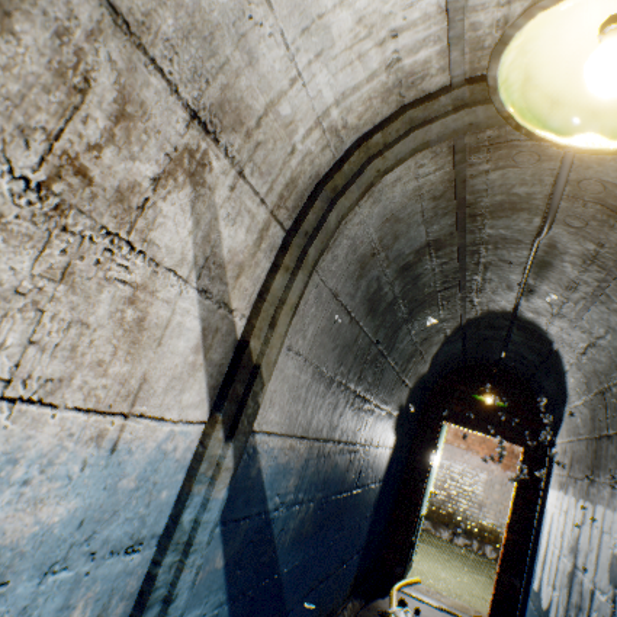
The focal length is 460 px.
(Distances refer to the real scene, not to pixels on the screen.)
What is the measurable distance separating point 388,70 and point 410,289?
1871 mm

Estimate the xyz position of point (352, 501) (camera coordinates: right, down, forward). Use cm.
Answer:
(36, 150, 378)

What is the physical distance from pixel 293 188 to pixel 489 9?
2.62 feet

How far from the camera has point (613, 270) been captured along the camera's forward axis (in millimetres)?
2423

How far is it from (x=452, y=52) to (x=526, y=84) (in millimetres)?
482

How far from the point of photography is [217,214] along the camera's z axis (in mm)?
1233

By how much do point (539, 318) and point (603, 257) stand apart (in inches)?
61.6

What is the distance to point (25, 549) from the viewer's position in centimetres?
99

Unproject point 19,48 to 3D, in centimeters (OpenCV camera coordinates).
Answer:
(-43, -39, 70)

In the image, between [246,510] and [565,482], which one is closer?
[246,510]

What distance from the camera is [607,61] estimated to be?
2.75 feet

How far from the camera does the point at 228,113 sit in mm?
1124

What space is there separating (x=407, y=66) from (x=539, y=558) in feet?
18.0

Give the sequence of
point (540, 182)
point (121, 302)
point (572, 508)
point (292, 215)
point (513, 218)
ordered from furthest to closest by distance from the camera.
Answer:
1. point (572, 508)
2. point (513, 218)
3. point (540, 182)
4. point (292, 215)
5. point (121, 302)

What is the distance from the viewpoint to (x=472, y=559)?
9.74m

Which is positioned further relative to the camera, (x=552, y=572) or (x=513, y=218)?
(x=552, y=572)

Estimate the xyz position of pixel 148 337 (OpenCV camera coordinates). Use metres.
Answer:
(-0.37, 0.06, 1.14)

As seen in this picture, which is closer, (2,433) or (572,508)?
(2,433)

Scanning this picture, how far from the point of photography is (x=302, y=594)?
3065 mm

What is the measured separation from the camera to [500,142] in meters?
1.89

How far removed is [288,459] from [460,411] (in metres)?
4.88

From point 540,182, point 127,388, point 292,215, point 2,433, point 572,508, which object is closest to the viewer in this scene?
point 2,433

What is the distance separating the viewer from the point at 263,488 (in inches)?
80.1
